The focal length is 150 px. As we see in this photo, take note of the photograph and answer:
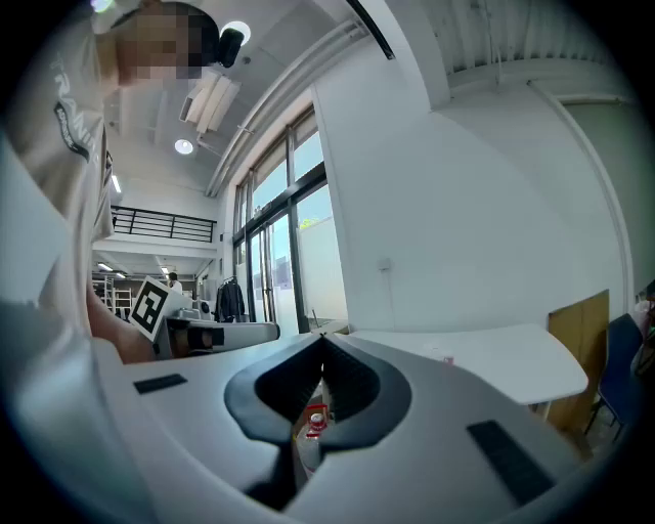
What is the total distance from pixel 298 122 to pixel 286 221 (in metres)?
2.20

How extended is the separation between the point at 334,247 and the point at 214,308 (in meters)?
3.52

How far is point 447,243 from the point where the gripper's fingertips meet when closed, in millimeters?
1043

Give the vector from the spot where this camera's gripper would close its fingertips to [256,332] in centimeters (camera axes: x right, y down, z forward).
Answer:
(-7.5, 2.9, 5.3)

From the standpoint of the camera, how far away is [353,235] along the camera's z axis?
1.25m

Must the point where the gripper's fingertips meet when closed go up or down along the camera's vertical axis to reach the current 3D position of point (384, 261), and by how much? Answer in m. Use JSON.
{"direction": "up", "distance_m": 0.047}

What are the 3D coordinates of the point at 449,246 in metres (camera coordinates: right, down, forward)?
(0.753, -0.089, 0.805)

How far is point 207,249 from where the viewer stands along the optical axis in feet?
13.70

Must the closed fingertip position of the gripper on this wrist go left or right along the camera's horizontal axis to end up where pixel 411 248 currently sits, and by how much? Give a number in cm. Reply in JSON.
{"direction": "right", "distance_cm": 57.5}

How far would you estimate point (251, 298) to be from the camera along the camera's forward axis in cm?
302.0

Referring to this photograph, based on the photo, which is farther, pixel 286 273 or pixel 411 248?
pixel 286 273

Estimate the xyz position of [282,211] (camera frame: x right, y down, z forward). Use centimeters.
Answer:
(-74.2, -82.2, 245.3)

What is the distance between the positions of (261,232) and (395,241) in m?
2.58

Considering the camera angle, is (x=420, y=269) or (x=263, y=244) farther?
(x=263, y=244)

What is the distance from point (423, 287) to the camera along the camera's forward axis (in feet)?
2.96

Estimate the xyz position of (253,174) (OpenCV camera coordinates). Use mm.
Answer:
(-1989, -2312, 3596)

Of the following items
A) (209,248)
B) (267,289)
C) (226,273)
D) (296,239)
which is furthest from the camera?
(209,248)

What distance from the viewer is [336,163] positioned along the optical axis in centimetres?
140.1

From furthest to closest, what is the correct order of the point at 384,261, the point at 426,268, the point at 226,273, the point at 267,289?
the point at 226,273 > the point at 267,289 > the point at 384,261 > the point at 426,268

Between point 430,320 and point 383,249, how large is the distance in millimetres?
589

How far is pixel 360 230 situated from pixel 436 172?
704 mm

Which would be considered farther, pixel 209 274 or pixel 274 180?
pixel 209 274

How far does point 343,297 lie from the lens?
168.8 cm

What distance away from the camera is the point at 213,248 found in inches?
168.18

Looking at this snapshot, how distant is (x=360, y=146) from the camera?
48.16 inches

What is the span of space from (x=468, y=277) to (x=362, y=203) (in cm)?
92.6

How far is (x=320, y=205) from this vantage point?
198.7 centimetres
